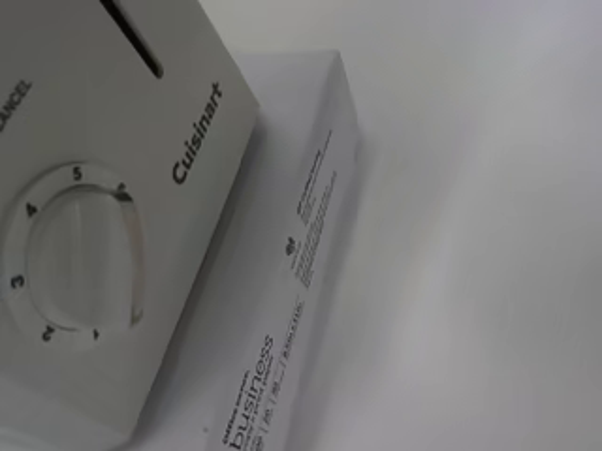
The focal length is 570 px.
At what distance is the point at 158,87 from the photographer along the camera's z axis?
18.8 cm

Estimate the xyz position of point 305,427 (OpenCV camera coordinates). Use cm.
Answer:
(0.1, 8.3, 23.5)

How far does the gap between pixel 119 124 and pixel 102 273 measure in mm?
45

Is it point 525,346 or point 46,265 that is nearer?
point 46,265

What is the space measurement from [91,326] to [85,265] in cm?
1.8

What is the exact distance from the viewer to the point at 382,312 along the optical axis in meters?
0.25

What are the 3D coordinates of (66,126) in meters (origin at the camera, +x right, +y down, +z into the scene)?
(-0.064, -0.027, 0.156)

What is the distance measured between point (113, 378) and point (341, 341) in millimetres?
105

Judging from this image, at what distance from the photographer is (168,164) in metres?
0.19

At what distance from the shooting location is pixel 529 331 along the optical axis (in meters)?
0.23

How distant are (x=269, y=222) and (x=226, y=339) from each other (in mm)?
48

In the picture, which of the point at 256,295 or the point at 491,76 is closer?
the point at 256,295

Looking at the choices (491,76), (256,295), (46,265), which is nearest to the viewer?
(46,265)

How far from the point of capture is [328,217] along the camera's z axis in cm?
26.1

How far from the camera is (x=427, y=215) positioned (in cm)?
26.7

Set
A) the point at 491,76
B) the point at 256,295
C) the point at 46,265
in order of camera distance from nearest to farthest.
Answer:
the point at 46,265 < the point at 256,295 < the point at 491,76

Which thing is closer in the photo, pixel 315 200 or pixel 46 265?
pixel 46 265

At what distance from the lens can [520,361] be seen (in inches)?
8.76

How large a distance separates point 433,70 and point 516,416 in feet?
0.60

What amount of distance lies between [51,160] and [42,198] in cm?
1.0

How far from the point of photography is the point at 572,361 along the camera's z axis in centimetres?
21.7

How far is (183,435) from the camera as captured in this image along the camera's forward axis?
187mm

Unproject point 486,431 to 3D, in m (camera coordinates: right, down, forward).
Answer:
(0.068, 0.077, 0.213)
